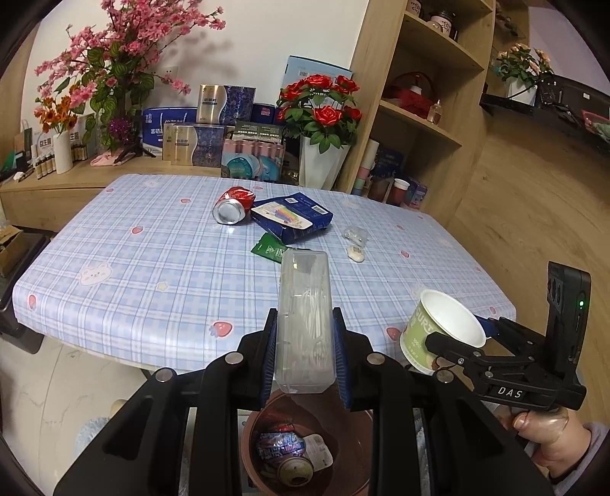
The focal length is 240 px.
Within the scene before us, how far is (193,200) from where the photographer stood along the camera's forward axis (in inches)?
20.82

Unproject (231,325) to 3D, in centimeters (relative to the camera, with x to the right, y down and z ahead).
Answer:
(-9.4, 9.4, 28.6)

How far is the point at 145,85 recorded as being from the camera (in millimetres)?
627

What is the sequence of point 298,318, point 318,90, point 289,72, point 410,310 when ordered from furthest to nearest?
1. point 289,72
2. point 318,90
3. point 410,310
4. point 298,318

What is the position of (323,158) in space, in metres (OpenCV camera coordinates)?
(0.067, -0.312, 0.724)

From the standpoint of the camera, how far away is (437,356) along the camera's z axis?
6.71 inches

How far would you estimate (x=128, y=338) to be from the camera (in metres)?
0.23

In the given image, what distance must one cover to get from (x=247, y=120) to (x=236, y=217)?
54.6cm

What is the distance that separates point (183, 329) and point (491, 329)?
0.37m

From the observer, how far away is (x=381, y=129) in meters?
0.97

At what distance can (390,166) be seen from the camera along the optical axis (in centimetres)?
103.1

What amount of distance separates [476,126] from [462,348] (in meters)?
0.96

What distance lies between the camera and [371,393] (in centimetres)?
6.4

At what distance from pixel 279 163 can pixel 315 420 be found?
2.514 ft

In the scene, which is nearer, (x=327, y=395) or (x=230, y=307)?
(x=230, y=307)

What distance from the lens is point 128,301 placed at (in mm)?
262

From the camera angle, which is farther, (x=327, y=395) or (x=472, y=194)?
(x=472, y=194)

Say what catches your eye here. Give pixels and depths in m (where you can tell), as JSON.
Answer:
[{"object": "blue box", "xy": [293, 217], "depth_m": 0.460}, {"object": "green wrapper", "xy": [268, 248], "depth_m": 0.418}, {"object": "wooden shelf", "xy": [430, 126], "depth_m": 0.655}, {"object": "clear plastic box", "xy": [304, 320]}, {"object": "brown bin", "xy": [354, 431], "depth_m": 0.404}, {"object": "red can", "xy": [232, 206], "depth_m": 0.440}]
